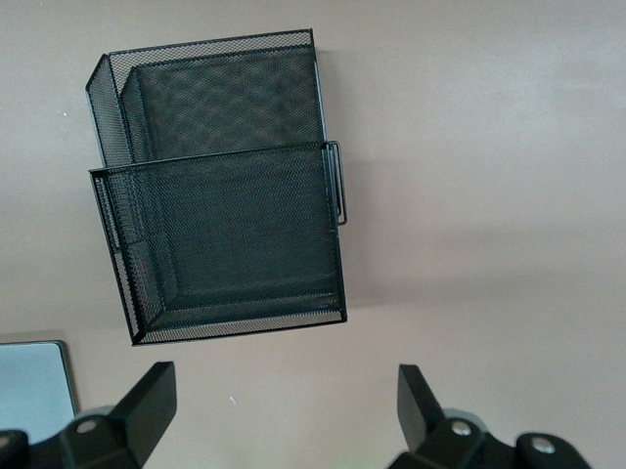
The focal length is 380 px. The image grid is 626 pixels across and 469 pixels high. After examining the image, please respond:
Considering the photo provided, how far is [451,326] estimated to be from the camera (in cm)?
58.6

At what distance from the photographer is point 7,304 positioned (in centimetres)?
57.1

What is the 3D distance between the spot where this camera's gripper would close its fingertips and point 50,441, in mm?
86

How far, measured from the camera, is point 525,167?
1.763 ft

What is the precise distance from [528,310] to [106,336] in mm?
657

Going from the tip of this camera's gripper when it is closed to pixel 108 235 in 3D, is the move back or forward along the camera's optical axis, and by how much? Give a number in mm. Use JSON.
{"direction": "forward", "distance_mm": 250}

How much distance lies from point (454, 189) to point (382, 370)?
303mm

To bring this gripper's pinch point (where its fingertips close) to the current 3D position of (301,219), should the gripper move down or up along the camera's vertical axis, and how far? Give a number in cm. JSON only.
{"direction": "up", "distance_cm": 8.3}

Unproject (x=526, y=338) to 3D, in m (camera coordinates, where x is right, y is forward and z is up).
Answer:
(0.333, 0.592, -0.162)

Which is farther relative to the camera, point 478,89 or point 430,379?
point 430,379

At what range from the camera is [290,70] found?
1.655 feet

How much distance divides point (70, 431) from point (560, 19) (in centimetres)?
65.4

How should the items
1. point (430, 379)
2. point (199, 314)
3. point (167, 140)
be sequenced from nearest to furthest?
1. point (199, 314)
2. point (167, 140)
3. point (430, 379)

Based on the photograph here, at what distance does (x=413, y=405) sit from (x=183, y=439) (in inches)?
24.73

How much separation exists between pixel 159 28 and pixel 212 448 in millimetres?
646

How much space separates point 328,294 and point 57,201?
0.411m

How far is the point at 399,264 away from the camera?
1.852ft

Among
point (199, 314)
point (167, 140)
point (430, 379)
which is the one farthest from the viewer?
point (430, 379)

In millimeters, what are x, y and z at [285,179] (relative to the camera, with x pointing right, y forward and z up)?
(-42, 527, 79)

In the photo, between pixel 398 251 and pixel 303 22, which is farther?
pixel 398 251

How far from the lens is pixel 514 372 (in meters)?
0.604

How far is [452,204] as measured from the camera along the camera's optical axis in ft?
1.795

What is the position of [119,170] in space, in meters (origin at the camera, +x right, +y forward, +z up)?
(-0.212, 0.408, 0.071)

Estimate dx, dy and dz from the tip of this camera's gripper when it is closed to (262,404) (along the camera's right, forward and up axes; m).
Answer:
(-0.075, 0.448, -0.213)

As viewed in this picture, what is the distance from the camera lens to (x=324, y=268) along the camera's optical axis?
21.90 inches

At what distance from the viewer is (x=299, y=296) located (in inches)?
20.58
